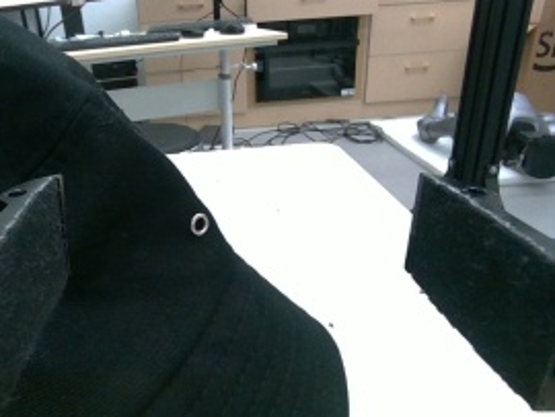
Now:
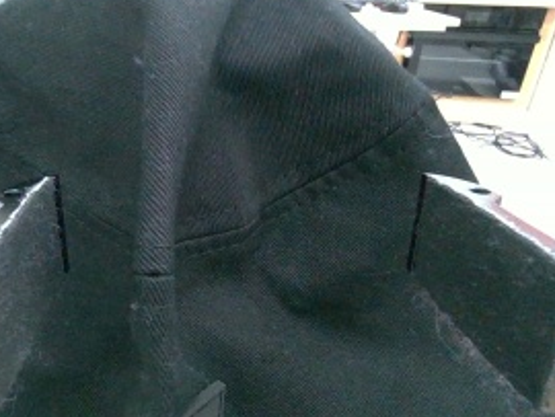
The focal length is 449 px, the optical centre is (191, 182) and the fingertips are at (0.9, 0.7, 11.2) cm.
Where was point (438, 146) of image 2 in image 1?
[108, 130]
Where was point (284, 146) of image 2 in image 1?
out of view
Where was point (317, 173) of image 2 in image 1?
[30, 170]
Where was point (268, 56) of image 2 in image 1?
out of view
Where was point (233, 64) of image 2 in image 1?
out of view
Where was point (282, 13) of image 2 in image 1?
out of view
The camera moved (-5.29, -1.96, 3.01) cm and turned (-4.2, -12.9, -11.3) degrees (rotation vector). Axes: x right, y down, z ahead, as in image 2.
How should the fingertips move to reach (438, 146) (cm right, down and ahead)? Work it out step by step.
Same point in image 1: (108, 130)
Lens distortion: small
With the camera's turn undone = (108, 130) rotated by (4.2, 12.9, 11.3) degrees = (224, 92)
Disparity in x = 224 - 438 = -214 px
Pixels from centre = 224 - 191 = 33 px
Depth = (focal length × move right - pixels from centre × move ahead) / disparity = (449 × (-5.29) - 33 × 3.01) / (-214) = (-2375.21 - 99.33) / (-214) = -2474.54 / (-214) = 11.6 cm
Right of the camera = (x - centre x) × depth / focal length = (438 - 191) × 11.6 / 449 = 6.4 cm
Down from the camera = (y - centre y) × depth / focal length = (146 - 182) × 11.6 / 449 = -0.9 cm
From the fingertips = (right, down, depth) - fingertips = (6.4, -0.9, 11.6) - (0.9, 0.7, 11.2) = (5.5, -1.6, 0.4) cm
Between the fingers? no
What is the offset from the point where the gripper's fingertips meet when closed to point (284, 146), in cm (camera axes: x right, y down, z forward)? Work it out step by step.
Same point in image 1: out of view, so can't triangulate
Depth by eye ≈ 12.4 cm
Right of the camera = (x - centre x) × depth / focal length = (284 - 191) × 12.4 / 449 = 2.6 cm
Down from the camera = (y - centre y) × depth / focal length = (146 - 182) × 12.4 / 449 = -1.0 cm
From the fingertips = (right, down, depth) - fingertips = (2.6, -1.0, 12.4) - (0.9, 0.7, 11.2) = (1.7, -1.7, 1.2) cm
Between the fingers? no
